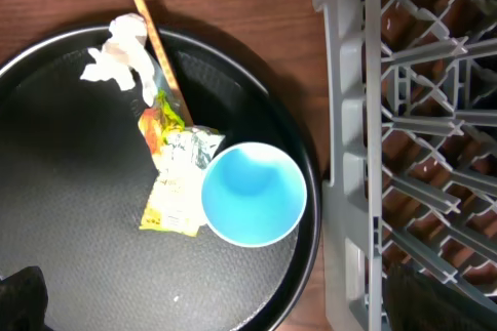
Suppose the chopstick at (150,26) stays put and the light blue cup at (253,187) gets nudged toward it. Seen from the camera, does the light blue cup at (253,187) slide right or left? Left
If I put my fingers on the right side of the light blue cup at (253,187), from the camera's view, are they between the light blue cup at (253,187) and the chopstick at (150,26)? No
Cropping slivers off the image's lower edge, which object is lost sooner, the light blue cup at (253,187) or the chopstick at (150,26)? The light blue cup
